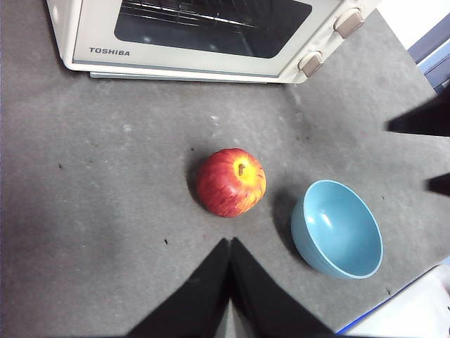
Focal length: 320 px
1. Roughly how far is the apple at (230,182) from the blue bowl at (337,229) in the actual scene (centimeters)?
19.1
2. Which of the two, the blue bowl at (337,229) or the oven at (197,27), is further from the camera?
blue bowl
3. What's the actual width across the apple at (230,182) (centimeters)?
7.7
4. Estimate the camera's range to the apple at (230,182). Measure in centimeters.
32.5
